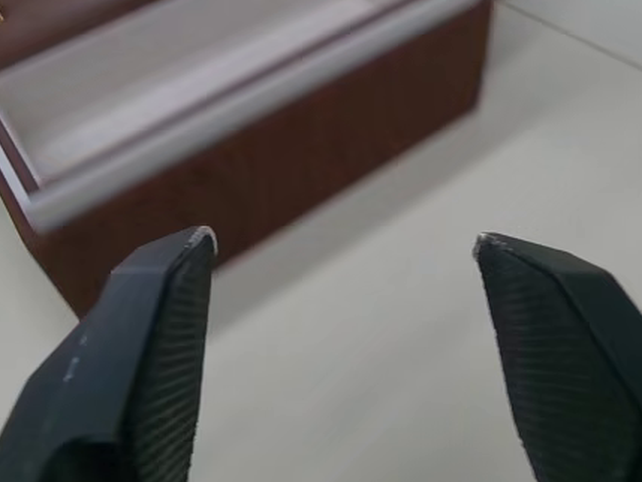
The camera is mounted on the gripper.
What's the depth of the point at 297,202 in this frame?
=> It's about 194 millimeters away.
In this picture, how far from the camera is the point at 144,135?
=> Its depth is about 153 millimeters.
What depth would a depth sensor at the camera report for the point at 259,267?
=> Its depth is about 194 millimeters.
Can you measure the point at 202,175 to the point at 32,237?
=> approx 46 millimeters
